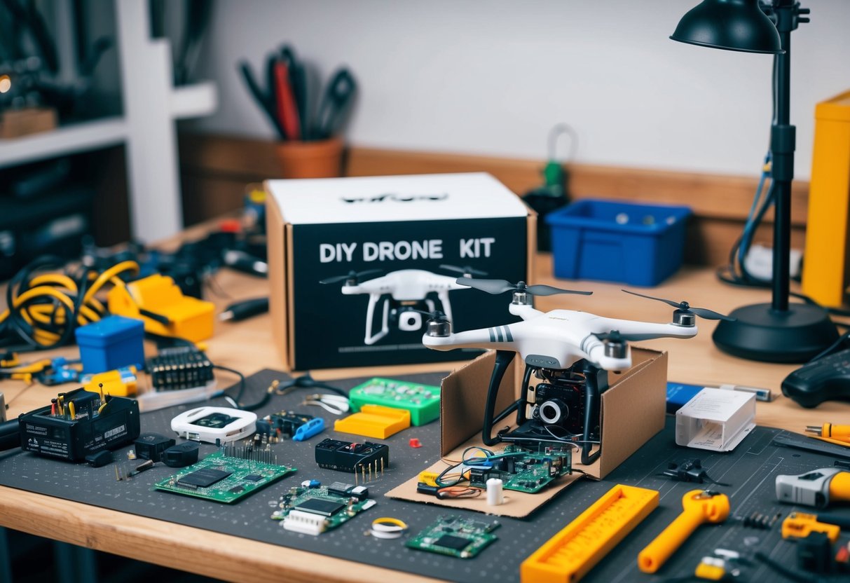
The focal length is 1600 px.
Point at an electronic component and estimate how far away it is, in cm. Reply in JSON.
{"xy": [227, 474], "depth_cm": 156.8}
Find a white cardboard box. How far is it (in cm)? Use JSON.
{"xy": [393, 259], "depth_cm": 187.7}
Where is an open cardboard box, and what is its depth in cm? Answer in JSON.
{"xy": [617, 413], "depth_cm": 155.6}
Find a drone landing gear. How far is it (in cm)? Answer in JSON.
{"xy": [548, 406], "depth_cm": 160.4}
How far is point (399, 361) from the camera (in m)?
1.913
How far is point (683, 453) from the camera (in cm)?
161.5
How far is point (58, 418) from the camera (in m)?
1.617
